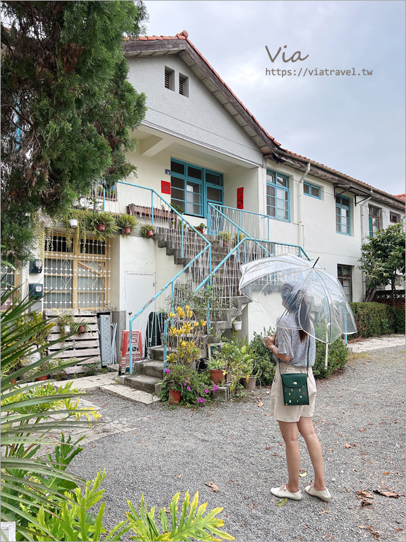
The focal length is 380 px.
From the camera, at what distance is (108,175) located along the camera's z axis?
4.38m

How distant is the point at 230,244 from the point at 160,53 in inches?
212

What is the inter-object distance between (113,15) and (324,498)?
14.0 feet

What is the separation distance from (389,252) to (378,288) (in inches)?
91.3

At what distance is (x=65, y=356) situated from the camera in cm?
768

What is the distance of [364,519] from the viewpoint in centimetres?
284

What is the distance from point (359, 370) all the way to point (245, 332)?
292cm

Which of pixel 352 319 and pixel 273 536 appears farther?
pixel 352 319

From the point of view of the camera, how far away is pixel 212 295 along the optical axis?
672 centimetres

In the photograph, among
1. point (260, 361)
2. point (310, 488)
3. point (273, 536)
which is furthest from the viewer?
point (260, 361)

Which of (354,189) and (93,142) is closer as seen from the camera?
(93,142)

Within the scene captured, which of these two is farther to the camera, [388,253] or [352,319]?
[388,253]

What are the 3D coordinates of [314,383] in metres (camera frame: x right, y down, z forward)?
(0.92, 0.93, 3.15)

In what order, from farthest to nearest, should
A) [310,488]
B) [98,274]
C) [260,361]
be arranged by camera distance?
1. [98,274]
2. [260,361]
3. [310,488]

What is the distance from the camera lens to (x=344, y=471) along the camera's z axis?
3639mm

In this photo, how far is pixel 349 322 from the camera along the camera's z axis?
348 centimetres

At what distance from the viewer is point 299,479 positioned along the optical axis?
3420mm

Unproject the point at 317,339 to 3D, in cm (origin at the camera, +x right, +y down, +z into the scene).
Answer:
(96, 57, 319)

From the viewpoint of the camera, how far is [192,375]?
5.80 m

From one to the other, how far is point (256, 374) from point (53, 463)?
511 centimetres

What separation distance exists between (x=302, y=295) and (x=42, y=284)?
6020mm

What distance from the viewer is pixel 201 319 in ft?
21.3

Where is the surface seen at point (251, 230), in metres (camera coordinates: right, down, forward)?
(1.60, -1.36, 12.62)
